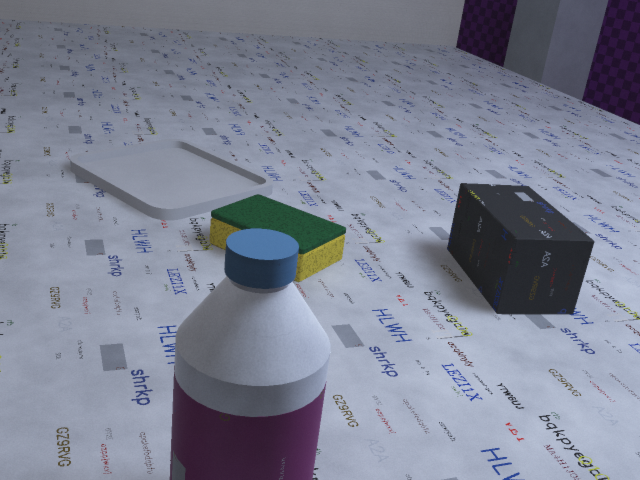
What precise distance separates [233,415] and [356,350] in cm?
23.1

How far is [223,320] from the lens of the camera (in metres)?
0.300

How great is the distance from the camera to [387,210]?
775 millimetres

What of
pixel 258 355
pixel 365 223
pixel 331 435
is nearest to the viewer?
pixel 258 355

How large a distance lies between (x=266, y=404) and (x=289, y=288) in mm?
48

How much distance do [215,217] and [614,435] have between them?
1.161 feet

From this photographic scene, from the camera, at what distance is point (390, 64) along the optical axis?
152.6 cm

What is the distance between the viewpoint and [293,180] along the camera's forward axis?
0.826 meters

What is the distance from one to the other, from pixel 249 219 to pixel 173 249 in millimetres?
70

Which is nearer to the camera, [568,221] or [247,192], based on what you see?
[568,221]

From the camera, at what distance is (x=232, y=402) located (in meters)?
0.297

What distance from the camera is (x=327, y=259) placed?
0.629 metres

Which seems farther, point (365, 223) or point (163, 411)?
point (365, 223)

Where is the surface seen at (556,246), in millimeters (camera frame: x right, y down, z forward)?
(184, 5, 577)

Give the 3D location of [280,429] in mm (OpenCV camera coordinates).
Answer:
(-16, 78, 307)

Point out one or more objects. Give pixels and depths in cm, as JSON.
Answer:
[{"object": "sponge", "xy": [288, 220], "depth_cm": 64.0}, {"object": "box", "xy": [518, 249], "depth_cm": 57.2}]

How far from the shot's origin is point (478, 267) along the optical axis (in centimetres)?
63.0

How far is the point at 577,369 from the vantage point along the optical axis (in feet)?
1.750
